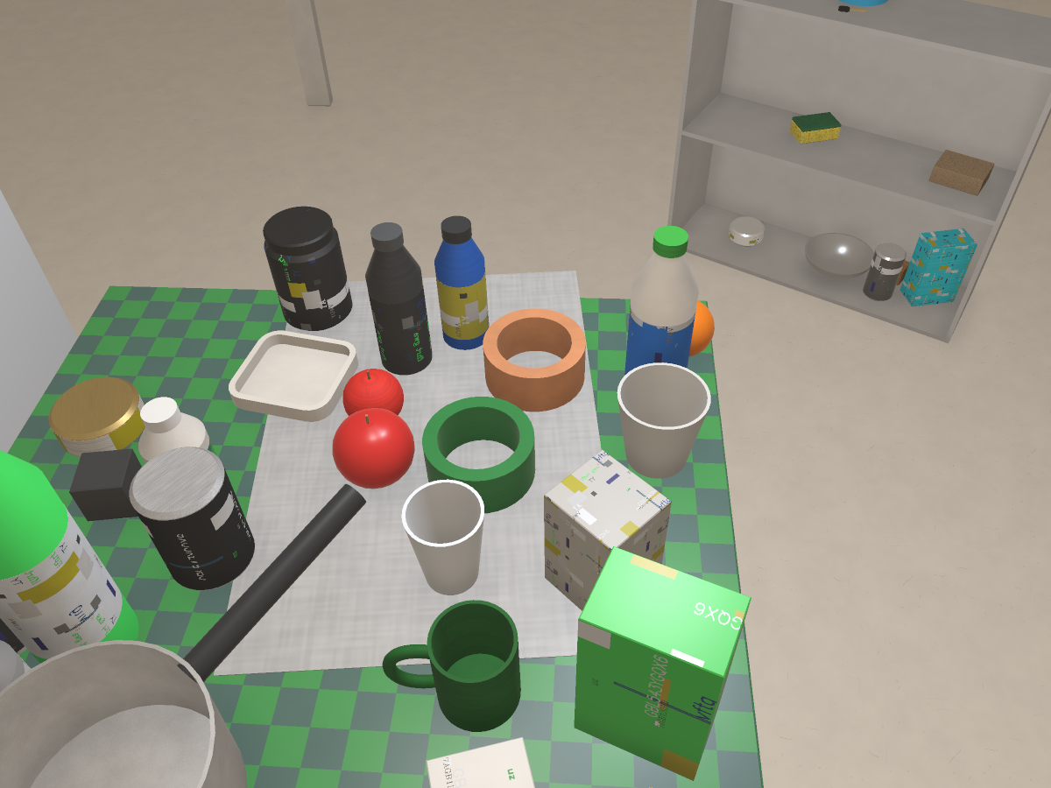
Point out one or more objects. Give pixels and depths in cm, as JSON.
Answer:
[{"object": "can", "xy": [97, 416], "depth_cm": 86.3}, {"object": "cube", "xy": [105, 484], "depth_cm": 79.0}]

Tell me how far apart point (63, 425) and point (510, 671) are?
514 millimetres

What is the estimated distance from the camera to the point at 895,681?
1.419m

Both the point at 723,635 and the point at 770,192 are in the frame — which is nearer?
the point at 723,635

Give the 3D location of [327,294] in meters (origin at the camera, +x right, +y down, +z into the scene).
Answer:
(-0.213, -0.107, 0.958)

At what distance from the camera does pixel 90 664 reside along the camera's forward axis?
0.637 metres

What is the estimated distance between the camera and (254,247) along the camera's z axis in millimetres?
2261

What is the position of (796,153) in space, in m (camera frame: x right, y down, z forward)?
(0.584, -0.518, 1.919)

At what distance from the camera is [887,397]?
1.850 metres

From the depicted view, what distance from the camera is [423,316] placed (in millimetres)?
905

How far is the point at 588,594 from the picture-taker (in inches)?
28.15

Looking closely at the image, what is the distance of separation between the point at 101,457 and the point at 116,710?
23.7 cm

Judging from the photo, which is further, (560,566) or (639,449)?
(639,449)

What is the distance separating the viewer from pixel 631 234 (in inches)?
89.13

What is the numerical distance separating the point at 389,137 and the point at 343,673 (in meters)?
2.167

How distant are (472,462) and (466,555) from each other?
0.522 ft

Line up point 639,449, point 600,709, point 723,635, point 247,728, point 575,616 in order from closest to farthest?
point 723,635 < point 600,709 < point 247,728 < point 575,616 < point 639,449

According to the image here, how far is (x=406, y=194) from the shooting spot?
241.1 centimetres
